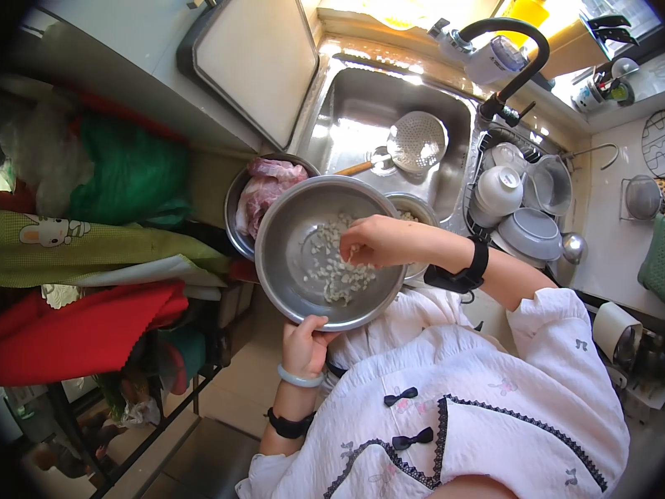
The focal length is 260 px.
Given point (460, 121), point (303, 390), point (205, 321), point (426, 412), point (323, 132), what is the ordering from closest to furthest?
point (426, 412) < point (303, 390) < point (460, 121) < point (323, 132) < point (205, 321)

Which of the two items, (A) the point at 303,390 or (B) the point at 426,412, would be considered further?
(A) the point at 303,390

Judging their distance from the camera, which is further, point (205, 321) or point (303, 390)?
point (205, 321)

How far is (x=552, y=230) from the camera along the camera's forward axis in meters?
0.421

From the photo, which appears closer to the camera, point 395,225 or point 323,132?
point 395,225

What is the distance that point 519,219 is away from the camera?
47.3 cm

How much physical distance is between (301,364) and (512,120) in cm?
67.5

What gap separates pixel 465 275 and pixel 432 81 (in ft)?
1.665

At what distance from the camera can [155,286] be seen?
399 millimetres

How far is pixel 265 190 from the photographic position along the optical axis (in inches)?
19.39

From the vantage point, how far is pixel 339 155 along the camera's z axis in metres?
0.722

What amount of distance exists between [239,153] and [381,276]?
414 mm

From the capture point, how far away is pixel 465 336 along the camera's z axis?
11.72 inches

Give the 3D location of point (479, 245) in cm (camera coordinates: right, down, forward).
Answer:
(17.9, -0.4, 27.5)

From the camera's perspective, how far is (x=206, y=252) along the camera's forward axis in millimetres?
518

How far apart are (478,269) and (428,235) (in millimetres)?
77

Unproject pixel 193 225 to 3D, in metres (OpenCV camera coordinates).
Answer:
(-0.379, -0.063, 0.618)

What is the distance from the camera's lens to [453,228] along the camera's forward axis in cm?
54.4

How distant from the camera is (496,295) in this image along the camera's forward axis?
27.7 cm

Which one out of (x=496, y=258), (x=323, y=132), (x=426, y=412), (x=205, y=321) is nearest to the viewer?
(x=426, y=412)

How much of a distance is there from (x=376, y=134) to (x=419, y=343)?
0.615m

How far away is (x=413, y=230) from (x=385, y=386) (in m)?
0.195

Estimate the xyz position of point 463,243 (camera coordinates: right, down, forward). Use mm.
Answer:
(159, -7, 280)
